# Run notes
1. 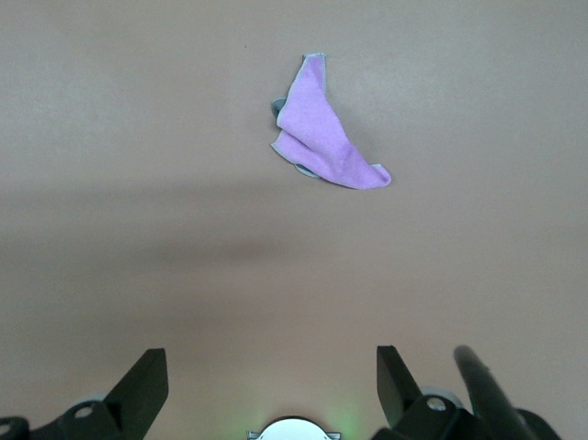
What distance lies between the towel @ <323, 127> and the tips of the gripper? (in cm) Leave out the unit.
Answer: 41.2
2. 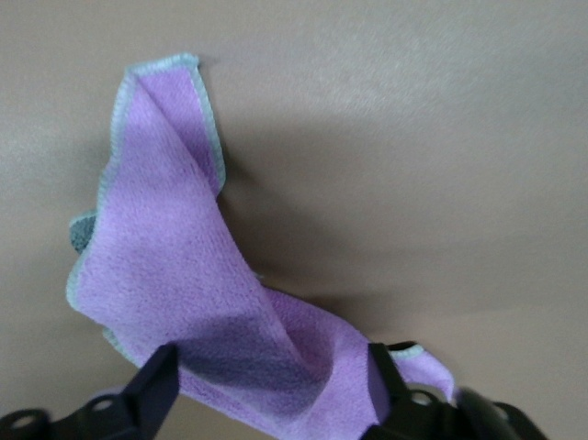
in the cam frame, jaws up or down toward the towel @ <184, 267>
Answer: up
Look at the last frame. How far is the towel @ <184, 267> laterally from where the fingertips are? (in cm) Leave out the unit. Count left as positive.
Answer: +3.3
